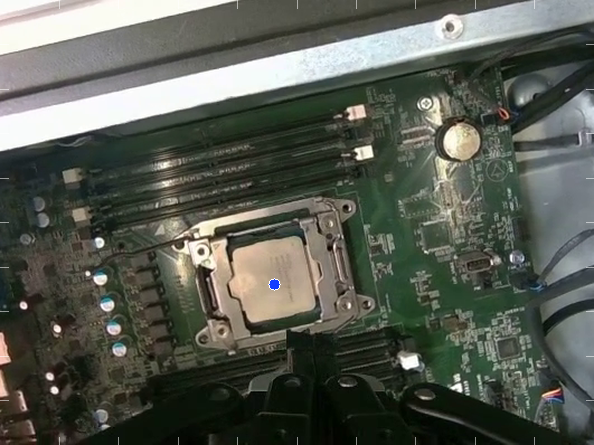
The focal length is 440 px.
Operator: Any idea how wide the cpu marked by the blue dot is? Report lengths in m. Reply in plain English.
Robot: The width across the cpu marked by the blue dot works out to 0.044 meters.
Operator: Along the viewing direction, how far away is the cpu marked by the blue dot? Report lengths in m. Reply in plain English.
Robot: The photo places the cpu marked by the blue dot at a depth of 0.242 meters.
